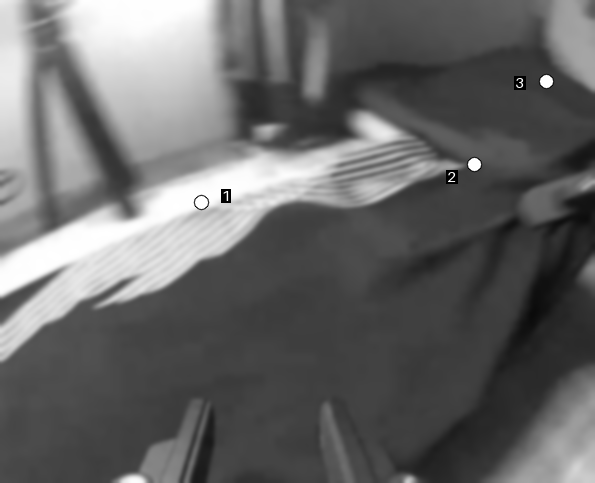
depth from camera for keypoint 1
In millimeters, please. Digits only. 315
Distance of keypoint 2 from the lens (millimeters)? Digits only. 287
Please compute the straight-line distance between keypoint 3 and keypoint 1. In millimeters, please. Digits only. 392
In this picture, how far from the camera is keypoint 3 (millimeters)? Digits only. 354
